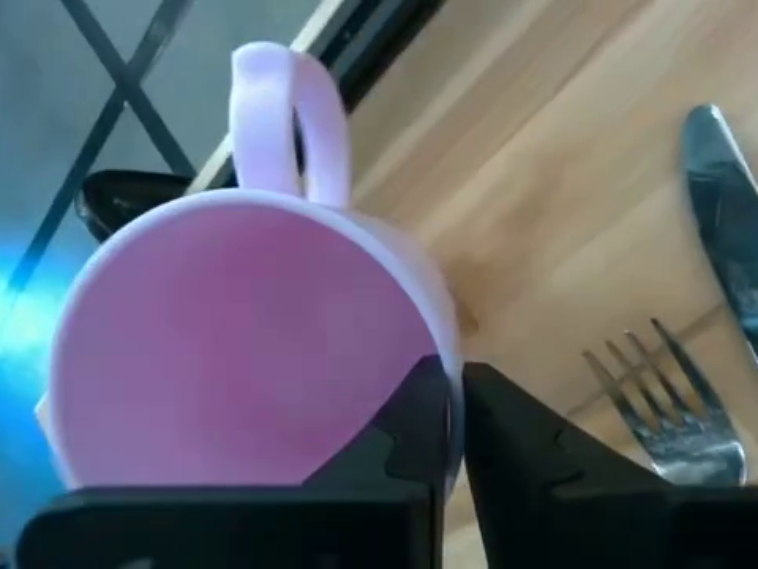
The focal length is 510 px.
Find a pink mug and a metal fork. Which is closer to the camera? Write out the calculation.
Pink mug: pixel (256, 313), depth ~ 13.7 cm
Metal fork: pixel (692, 444), depth ~ 16.2 cm
Comparison: 13.7 < 16.2
Closer to the camera: pink mug
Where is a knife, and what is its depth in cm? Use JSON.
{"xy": [752, 260], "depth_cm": 14.7}
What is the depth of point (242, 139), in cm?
10.2
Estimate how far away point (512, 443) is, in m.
0.069
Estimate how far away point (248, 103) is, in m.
0.102
